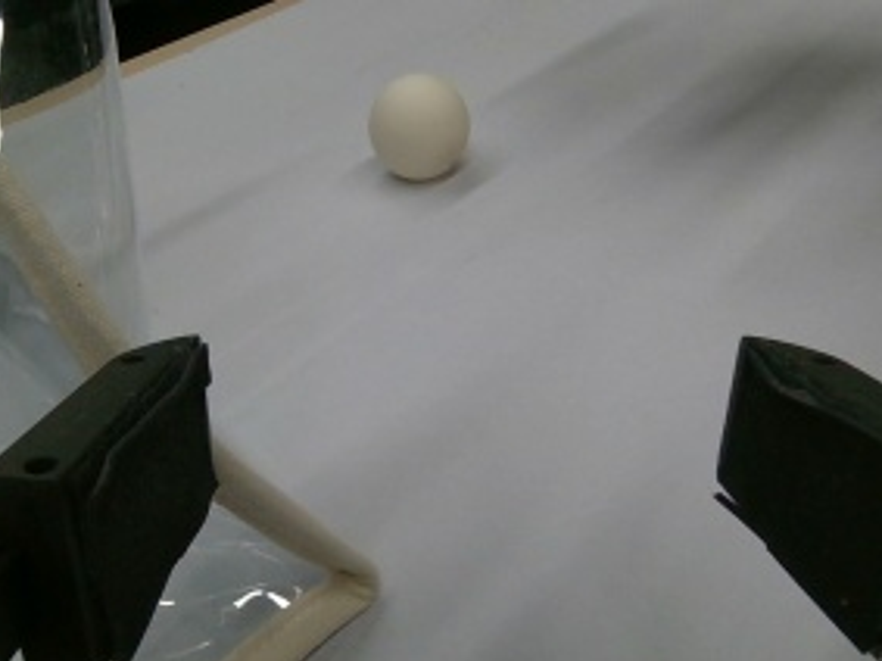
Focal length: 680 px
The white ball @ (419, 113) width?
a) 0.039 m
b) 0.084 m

a)

